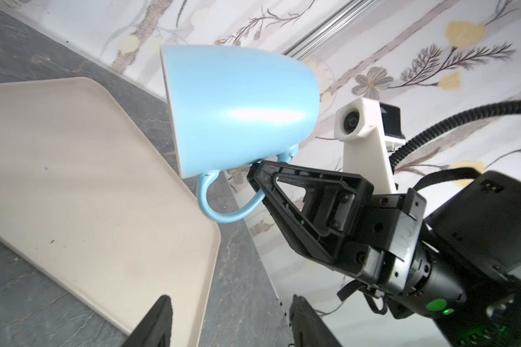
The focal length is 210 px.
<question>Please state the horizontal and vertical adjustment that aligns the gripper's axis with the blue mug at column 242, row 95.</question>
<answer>6 mm to the right, 77 mm up</answer>
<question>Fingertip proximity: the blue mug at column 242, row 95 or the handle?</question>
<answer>handle</answer>
